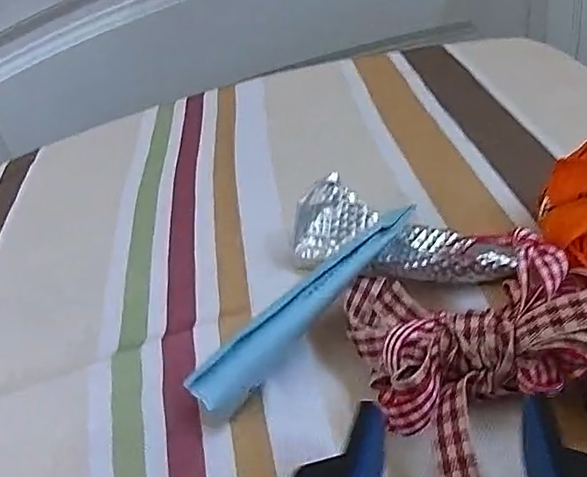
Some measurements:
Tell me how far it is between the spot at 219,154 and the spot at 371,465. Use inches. 8.1 inches
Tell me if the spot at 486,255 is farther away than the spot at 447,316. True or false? true
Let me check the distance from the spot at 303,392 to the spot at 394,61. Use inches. 9.3 inches
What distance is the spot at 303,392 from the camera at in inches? 6.1 inches
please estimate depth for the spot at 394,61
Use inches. 12.7 inches
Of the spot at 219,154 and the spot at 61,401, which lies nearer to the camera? the spot at 61,401
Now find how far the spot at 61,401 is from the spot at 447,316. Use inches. 5.4 inches
